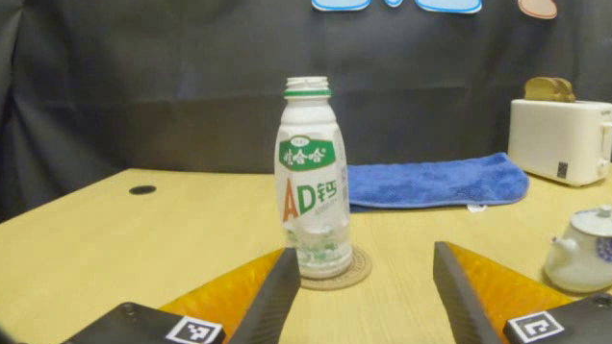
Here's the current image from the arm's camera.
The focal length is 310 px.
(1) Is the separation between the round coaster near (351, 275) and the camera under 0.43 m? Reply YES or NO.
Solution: YES
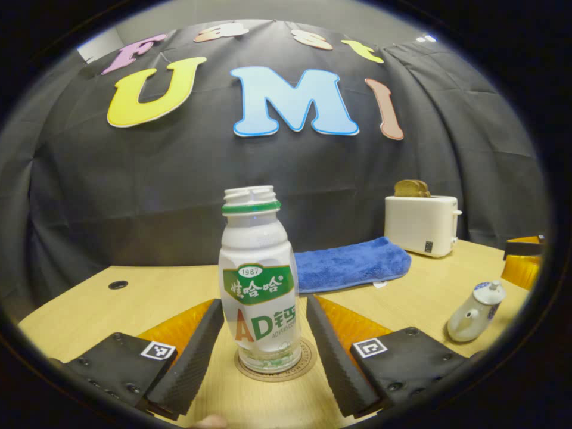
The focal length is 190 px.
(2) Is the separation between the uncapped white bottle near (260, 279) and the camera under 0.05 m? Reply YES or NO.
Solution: NO
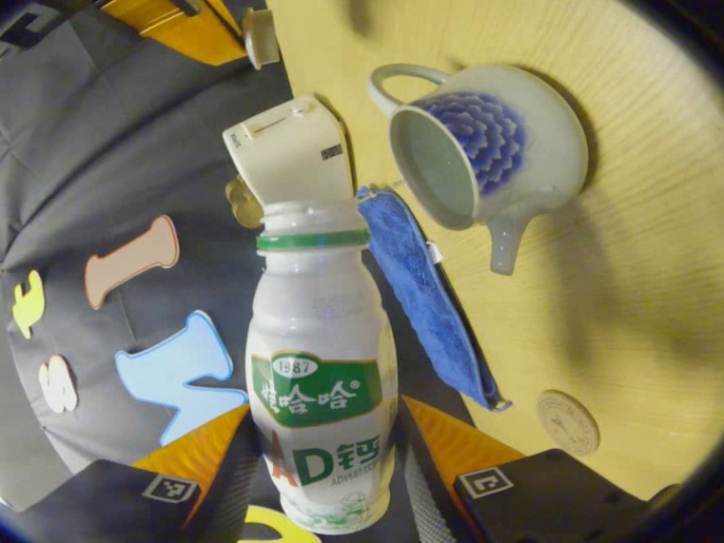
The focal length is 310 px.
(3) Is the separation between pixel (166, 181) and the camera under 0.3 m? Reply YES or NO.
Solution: NO
